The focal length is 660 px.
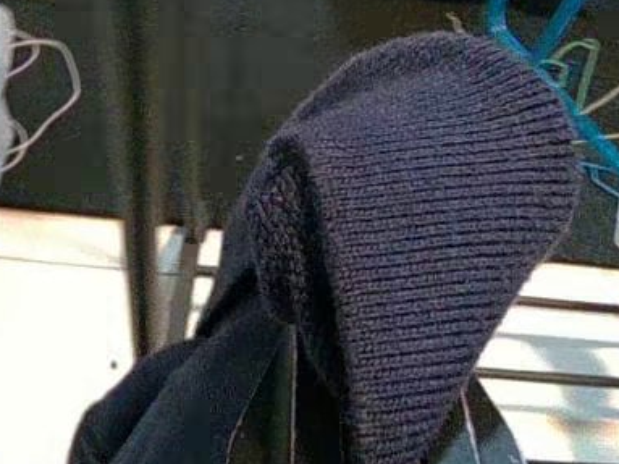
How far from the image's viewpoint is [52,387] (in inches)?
33.30

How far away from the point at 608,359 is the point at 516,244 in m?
1.054

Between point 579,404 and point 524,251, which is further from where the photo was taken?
point 579,404

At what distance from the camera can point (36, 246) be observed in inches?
37.23

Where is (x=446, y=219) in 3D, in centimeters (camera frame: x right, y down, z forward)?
(1.4, -0.1, 6.9)

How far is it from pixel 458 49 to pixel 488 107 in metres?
0.015

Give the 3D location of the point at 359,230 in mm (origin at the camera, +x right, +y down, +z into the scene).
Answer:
(5, 0, 69)

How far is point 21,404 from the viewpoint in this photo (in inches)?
32.60

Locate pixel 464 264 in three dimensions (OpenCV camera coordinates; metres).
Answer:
(0.016, 0.003, 0.069)

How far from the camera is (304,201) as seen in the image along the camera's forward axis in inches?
2.98

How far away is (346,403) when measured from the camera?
68 millimetres

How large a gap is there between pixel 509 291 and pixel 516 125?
2.0cm

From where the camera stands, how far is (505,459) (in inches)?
2.83

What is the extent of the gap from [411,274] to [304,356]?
0.017 m

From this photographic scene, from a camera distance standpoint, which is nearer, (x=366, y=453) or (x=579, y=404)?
(x=366, y=453)

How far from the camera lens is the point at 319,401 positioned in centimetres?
7.3

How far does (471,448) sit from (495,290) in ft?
0.058

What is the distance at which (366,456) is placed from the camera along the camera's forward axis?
67 mm

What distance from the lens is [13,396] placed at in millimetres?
831
